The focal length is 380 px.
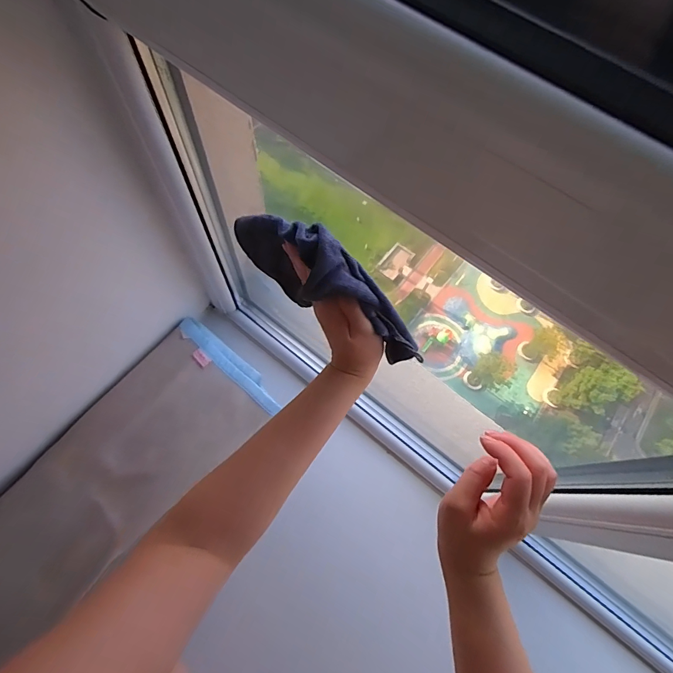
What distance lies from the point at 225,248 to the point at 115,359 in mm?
260

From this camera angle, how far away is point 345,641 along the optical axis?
0.610 metres

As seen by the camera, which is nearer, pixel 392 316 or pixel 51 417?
pixel 392 316

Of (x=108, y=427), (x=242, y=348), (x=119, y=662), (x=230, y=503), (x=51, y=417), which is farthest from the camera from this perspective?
(x=242, y=348)

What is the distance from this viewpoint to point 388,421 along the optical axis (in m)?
0.702

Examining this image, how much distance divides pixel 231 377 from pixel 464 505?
48.7cm

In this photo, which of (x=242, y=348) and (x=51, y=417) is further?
(x=242, y=348)

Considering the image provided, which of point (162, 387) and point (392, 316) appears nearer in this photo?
point (392, 316)

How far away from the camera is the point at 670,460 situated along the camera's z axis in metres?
0.307

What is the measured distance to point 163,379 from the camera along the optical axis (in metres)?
0.670

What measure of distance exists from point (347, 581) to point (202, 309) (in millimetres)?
561

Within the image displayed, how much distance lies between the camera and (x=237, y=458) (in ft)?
1.186

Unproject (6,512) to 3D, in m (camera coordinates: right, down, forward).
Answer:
(-0.508, 0.271, 0.585)

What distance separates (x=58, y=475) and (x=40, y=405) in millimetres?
147

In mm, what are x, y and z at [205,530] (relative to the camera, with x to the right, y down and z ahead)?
(-112, 166, 323)

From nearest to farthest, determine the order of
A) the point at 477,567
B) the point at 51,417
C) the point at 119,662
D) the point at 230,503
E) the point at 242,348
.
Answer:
the point at 119,662 → the point at 477,567 → the point at 230,503 → the point at 51,417 → the point at 242,348

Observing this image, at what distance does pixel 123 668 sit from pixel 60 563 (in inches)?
17.02

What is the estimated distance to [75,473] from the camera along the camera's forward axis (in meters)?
0.616

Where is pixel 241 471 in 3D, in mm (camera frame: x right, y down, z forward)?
(-89, 126, 356)

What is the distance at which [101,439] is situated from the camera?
0.637 metres

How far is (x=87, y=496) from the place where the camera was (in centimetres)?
60.8

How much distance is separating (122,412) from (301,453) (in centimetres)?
43.3

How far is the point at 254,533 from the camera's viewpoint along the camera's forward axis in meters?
0.348
